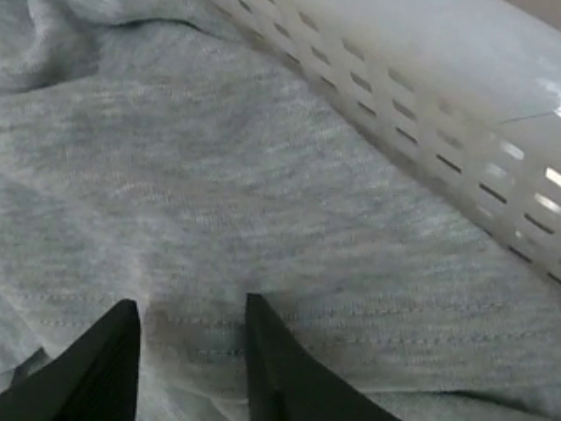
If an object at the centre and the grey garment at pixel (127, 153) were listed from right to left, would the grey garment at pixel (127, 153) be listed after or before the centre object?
after
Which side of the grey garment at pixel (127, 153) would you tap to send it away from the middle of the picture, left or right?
right
